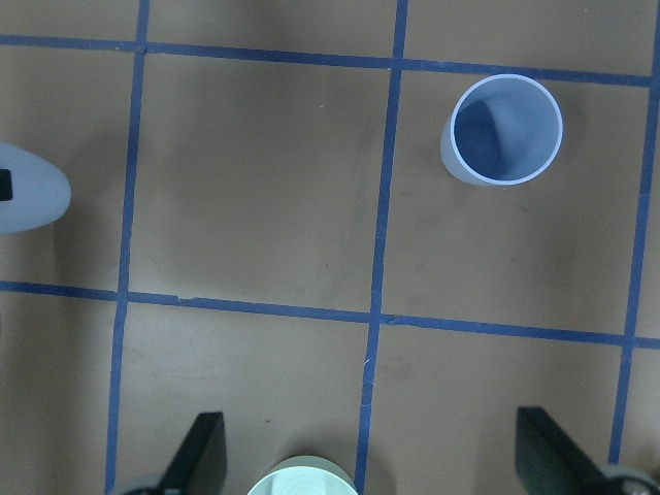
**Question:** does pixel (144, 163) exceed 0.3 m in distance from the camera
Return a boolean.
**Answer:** true

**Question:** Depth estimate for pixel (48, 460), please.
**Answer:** 0.47 m

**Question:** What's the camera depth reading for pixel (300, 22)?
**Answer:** 0.44 m

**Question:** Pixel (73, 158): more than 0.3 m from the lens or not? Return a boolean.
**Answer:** true

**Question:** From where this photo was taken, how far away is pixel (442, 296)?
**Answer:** 0.45 m

